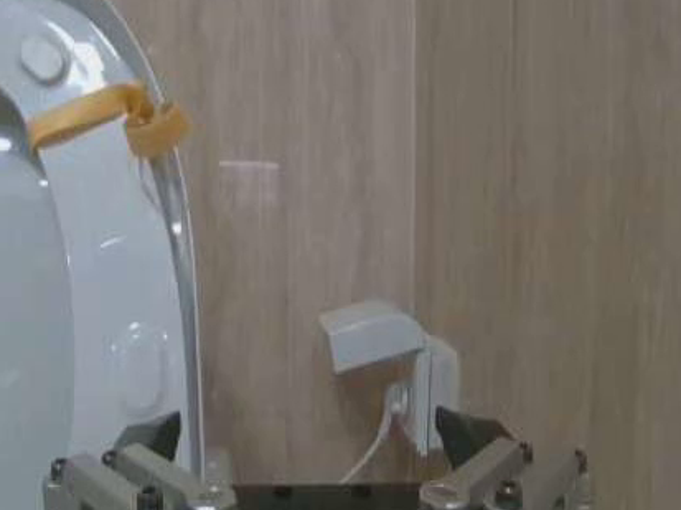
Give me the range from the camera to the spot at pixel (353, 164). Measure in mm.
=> 745
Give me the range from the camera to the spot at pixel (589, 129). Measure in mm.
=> 463
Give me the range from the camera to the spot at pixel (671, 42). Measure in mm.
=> 383
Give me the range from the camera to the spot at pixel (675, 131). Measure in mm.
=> 380
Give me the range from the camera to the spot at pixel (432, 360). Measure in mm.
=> 632
